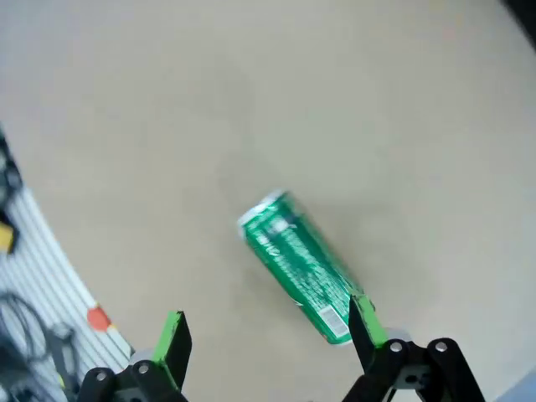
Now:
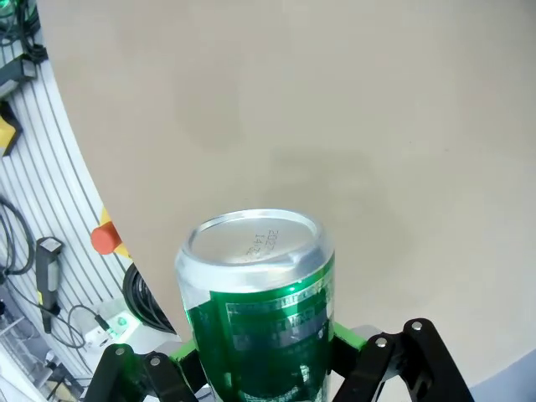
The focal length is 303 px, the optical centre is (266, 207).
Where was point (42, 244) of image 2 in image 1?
[55, 333]
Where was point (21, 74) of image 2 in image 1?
[6, 184]
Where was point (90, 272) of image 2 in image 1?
[101, 353]
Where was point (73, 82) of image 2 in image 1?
[41, 187]
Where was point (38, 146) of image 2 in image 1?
[38, 248]
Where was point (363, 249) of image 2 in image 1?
hidden
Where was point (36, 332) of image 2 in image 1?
out of view
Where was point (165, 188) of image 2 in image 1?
[128, 266]
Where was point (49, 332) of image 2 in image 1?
out of view
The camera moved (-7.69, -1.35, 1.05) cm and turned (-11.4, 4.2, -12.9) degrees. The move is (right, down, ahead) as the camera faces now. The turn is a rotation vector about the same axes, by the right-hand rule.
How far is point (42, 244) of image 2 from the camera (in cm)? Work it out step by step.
In image 1: (55, 333)
Lens distortion: too large to triangulate
Depth ≈ 43.5 cm
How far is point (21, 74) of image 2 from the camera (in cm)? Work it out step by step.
In image 1: (6, 184)
Lens distortion: too large to triangulate
Depth ≈ 34.5 cm
